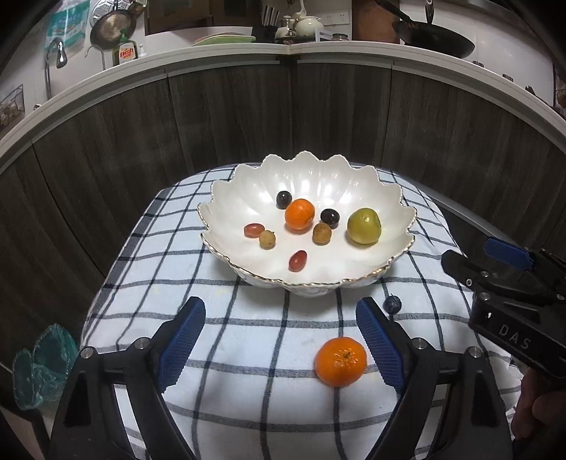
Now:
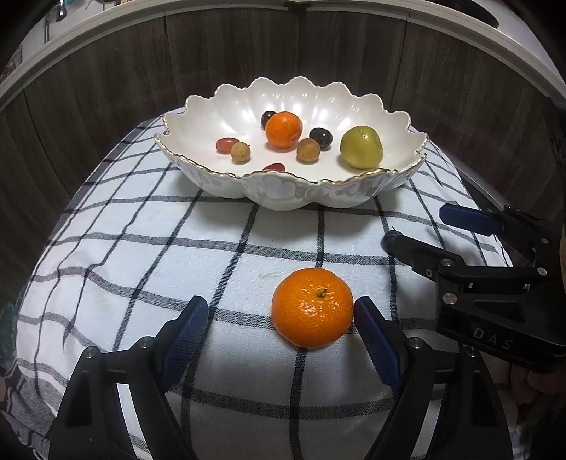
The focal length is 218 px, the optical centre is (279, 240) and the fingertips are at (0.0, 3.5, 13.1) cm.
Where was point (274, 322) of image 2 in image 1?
[317, 373]
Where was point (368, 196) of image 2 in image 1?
[374, 280]
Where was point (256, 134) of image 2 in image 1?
[275, 214]
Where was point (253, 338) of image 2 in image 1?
[304, 384]
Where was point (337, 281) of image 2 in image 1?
[356, 344]
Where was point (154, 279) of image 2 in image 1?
[220, 352]
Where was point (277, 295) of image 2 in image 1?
[318, 358]
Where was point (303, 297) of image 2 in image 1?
[336, 359]
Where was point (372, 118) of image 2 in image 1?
[369, 191]
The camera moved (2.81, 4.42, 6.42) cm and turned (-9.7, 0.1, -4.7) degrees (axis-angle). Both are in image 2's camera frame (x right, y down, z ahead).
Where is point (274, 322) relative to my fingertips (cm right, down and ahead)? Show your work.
In image 1: (317, 373)
Lens distortion: too large to triangulate
Estimated depth ≈ 11.2 cm
Right of the camera ≈ -0.3 cm
Down from the camera ≈ 4.4 cm
From the fingertips = (right, down, depth) − fingertips = (-0.3, 4.4, 11.2) − (0.0, 3.5, 13.1) = (-0.3, 0.9, -1.9) cm
Between the fingers? yes
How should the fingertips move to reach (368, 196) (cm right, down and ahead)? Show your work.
In image 1: (374, 280)
Lens distortion: too large to triangulate
Estimated depth ≈ 14.7 cm
Right of the camera ≈ 6.5 cm
Down from the camera ≈ -3.2 cm
From the fingertips = (right, down, depth) − fingertips = (6.5, -3.2, 14.7) − (0.0, 3.5, 13.1) = (6.5, -6.7, 1.6) cm
Between the fingers? no
